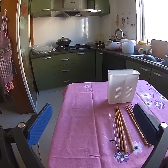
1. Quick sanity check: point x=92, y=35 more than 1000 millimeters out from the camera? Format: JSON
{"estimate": true}
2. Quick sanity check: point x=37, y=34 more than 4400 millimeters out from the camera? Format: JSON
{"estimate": false}
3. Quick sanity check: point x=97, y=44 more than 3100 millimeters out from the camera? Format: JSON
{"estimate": false}
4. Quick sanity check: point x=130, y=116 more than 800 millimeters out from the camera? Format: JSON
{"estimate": false}
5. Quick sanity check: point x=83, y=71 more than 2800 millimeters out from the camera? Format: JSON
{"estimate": false}
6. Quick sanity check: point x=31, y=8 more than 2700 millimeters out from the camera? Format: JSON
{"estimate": false}
